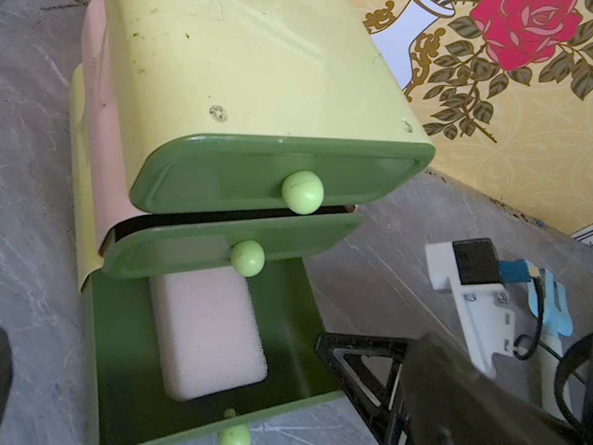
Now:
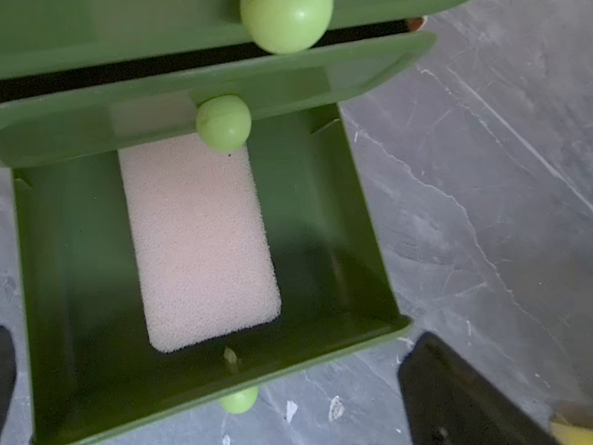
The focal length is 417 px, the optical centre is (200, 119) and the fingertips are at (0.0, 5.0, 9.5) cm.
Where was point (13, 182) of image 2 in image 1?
[75, 300]
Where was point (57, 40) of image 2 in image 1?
[202, 198]
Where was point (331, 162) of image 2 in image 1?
[297, 299]
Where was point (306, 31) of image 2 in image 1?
[311, 204]
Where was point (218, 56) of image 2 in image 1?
[265, 213]
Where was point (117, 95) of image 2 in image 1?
[205, 230]
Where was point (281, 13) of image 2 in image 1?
[302, 195]
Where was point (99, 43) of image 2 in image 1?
[218, 201]
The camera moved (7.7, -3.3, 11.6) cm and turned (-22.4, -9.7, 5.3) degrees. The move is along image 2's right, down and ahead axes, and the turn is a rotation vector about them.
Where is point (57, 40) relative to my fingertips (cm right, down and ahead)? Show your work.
Same point in image 1: (202, 198)
Lens distortion: small
Without the rotation = (202, 198) rotated by (22.4, 9.7, -5.3) degrees = (274, 29)
Parallax in x = 274 - 57 = 217 px
Pixels from centre = 274 - 200 = 74 px
Depth = (focal length * move right - pixels from centre * move ahead) / parallax = (417 * 7.7 - 74 * 11.6) / 217 = (3210.9 - 858.4) / 217 = 2352.5 / 217 = 10.8 cm
Right of the camera = (x - centre x) * depth / focal length = (57 - 200) * 10.8 / 417 = -3.7 cm
Down from the camera = (y - centre y) * depth / focal length = (40 - 119) * 10.8 / 417 = -2.0 cm
Offset = (right, down, depth) - fingertips = (-3.7, -2.0, 10.8) - (0.0, 5.0, 9.5) = (-3.7, -7.0, 1.3) cm
Would the fingertips close on that exact spot? no
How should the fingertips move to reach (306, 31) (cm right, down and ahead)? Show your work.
Same point in image 1: (311, 204)
Lens distortion: small
Without the rotation = (311, 204) rotated by (22.4, 9.7, -5.3) degrees = (392, 24)
Parallax in x = 392 - 306 = 86 px
Pixels from centre = 392 - 200 = 192 px
Depth = (focal length * move right - pixels from centre * move ahead) / parallax = (417 * 7.7 - 192 * 11.6) / 86 = (3210.9 - 2227.2) / 86 = 983.7 / 86 = 11.4 cm
Right of the camera: about 2.9 cm
Down from the camera: about -2.2 cm
Offset = (right, down, depth) - fingertips = (2.9, -2.2, 11.4) - (0.0, 5.0, 9.5) = (2.9, -7.2, 1.9) cm
Would the fingertips close on that exact spot? no
